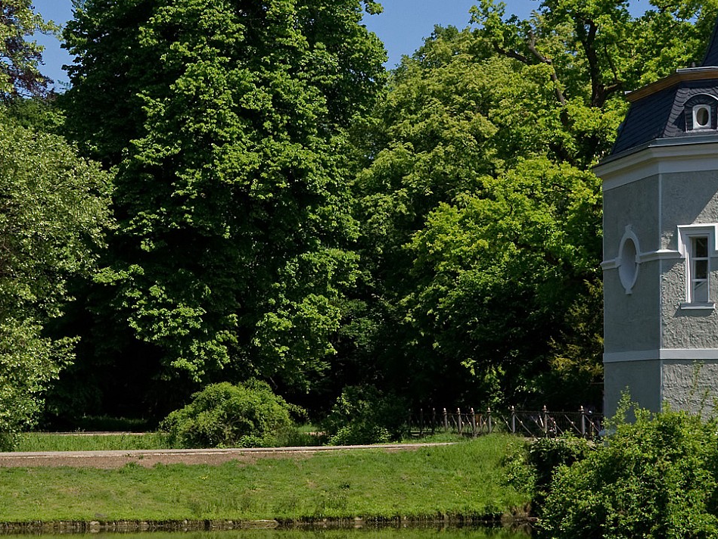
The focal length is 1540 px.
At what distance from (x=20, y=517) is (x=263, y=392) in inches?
312

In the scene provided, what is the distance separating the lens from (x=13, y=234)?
31469 millimetres

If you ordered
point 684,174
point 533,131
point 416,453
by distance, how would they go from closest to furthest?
1. point 684,174
2. point 416,453
3. point 533,131

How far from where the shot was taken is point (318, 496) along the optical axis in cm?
2748

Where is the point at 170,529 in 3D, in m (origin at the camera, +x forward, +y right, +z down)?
(26.23, -3.24, 4.46)

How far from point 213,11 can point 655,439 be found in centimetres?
1824

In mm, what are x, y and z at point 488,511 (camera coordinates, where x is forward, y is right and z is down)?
(27974, 2330, 4374)

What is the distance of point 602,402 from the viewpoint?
108 ft

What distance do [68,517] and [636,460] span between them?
10.7 meters

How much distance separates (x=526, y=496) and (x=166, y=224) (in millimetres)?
11903

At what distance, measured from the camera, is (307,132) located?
122 ft

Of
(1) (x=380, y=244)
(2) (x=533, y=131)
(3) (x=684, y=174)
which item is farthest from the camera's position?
(1) (x=380, y=244)

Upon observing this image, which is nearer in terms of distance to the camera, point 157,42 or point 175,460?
point 175,460

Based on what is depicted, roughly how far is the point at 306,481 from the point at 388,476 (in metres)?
1.58

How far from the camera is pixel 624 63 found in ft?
114

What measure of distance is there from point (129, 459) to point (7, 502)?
2557 mm

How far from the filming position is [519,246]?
113 ft

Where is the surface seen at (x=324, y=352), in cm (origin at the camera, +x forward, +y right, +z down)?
(3838, -86, 207)

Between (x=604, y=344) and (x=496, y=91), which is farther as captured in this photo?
(x=496, y=91)

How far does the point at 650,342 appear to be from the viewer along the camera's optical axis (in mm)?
25390

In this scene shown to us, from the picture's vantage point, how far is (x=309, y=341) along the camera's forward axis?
37.5 metres

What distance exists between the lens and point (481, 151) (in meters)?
40.0

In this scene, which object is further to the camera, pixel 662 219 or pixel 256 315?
pixel 256 315
